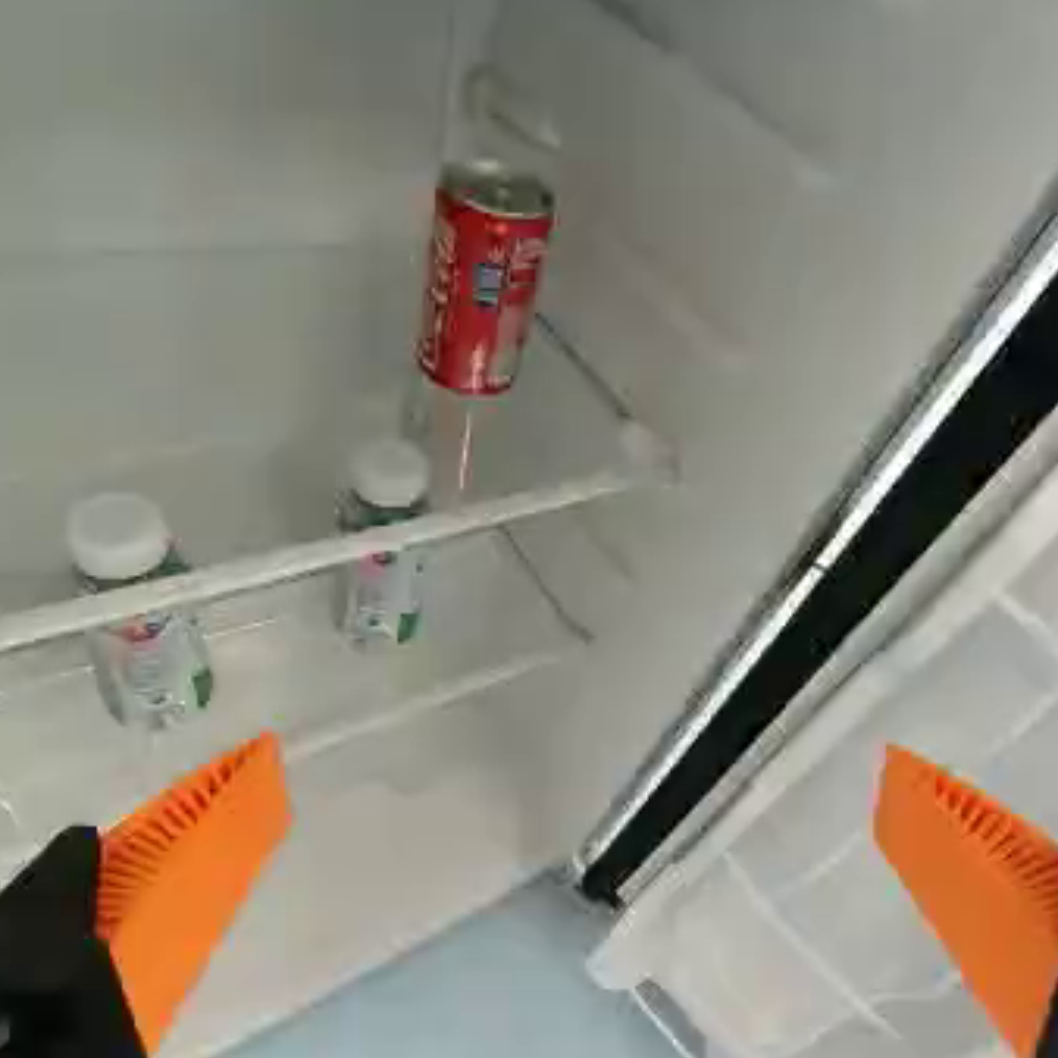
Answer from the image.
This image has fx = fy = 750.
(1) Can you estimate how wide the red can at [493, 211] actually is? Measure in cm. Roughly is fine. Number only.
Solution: 5
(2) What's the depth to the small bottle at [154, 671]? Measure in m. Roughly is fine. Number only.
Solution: 0.38
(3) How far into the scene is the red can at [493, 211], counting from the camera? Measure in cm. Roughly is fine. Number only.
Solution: 34
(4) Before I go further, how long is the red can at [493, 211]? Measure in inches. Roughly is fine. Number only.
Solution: 4
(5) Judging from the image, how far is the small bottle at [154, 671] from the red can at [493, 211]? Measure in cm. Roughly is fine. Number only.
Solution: 28
